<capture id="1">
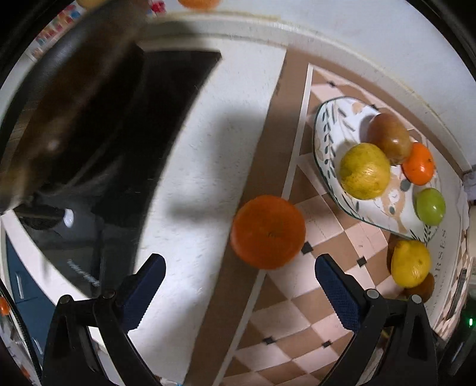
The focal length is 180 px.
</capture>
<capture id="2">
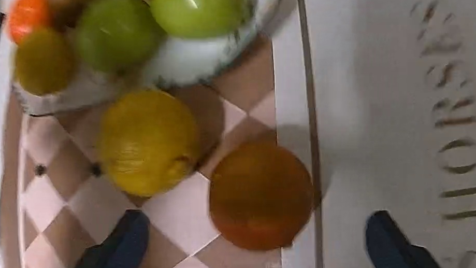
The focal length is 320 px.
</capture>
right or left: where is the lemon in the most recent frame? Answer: Left.
